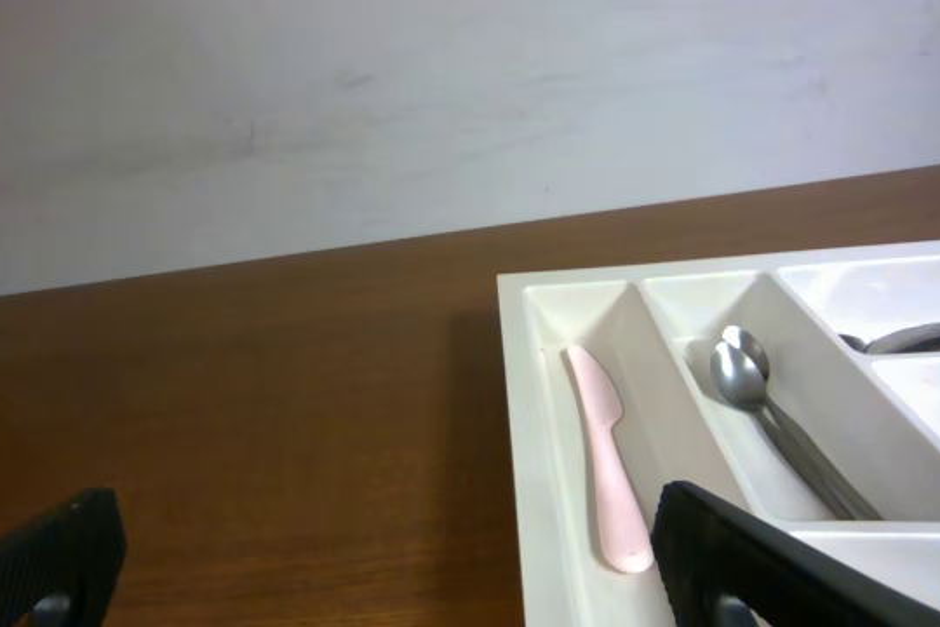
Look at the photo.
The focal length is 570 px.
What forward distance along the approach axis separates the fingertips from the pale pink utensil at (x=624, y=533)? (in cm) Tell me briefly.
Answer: 12.8 cm or so.
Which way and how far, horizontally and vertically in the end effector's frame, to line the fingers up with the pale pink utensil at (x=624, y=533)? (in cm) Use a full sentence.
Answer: It's 11.4 cm right and 14.3 cm down in the gripper's frame.
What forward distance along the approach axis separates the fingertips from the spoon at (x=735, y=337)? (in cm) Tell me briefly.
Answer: 24.2 cm or so.
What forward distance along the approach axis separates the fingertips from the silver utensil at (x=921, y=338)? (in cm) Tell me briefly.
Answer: 22.5 cm or so.
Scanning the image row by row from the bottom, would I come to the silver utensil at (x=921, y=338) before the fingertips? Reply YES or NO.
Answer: NO.
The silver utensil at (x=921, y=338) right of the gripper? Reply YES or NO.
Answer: YES
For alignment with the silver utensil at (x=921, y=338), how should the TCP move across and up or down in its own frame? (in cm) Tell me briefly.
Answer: It's 31.8 cm right and 8.8 cm down.
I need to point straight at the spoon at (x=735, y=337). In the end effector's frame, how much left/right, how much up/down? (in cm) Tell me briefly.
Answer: Move 21.7 cm right and 9.6 cm down.
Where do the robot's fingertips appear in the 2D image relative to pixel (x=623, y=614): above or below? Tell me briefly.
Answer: In the 2D image, the robot's fingertips are above pixel (x=623, y=614).
